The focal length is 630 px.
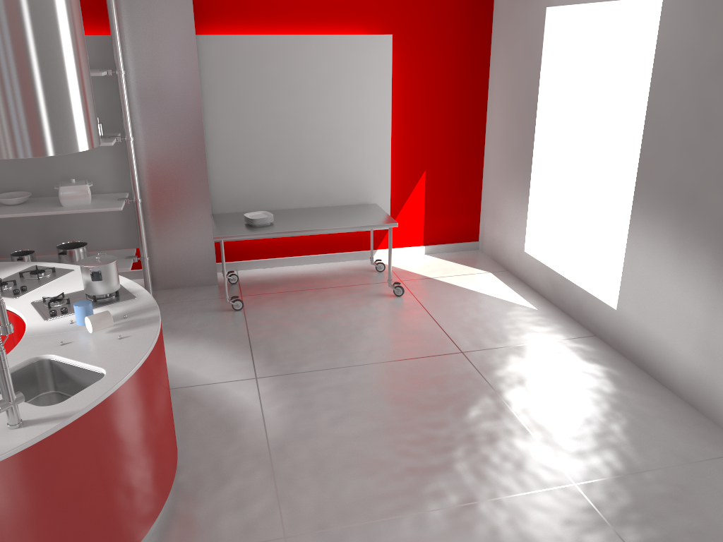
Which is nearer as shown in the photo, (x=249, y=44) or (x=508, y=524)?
(x=508, y=524)

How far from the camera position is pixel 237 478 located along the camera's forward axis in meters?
3.28

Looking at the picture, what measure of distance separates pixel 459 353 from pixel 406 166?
2.42 metres

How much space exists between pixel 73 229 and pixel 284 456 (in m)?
3.22

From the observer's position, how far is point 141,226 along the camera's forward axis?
527 centimetres

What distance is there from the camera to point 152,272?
5694mm

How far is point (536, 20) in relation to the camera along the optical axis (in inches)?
208

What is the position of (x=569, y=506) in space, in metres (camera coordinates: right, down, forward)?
(1.02, 1.16, 3.08)

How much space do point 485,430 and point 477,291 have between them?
2.20m

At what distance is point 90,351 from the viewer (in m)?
2.75

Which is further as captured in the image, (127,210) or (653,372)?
(127,210)

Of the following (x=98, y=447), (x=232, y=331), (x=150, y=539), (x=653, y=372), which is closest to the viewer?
(x=98, y=447)

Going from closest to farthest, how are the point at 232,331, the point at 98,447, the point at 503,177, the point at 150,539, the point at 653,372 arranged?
the point at 98,447, the point at 150,539, the point at 653,372, the point at 232,331, the point at 503,177

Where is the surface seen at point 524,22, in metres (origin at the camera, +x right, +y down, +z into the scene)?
(1.43, -2.17, 5.47)

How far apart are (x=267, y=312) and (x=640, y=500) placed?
3.19m

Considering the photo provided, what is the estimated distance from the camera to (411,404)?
3946 millimetres

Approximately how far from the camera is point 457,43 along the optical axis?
19.8ft

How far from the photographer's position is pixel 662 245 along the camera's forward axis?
4035mm

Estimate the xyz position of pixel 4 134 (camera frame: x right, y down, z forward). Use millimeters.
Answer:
(-1621, -621, 2844)

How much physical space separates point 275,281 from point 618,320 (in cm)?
304

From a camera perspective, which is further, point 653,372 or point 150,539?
point 653,372

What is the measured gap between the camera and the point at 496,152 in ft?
20.4

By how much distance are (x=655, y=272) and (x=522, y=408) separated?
1.29m
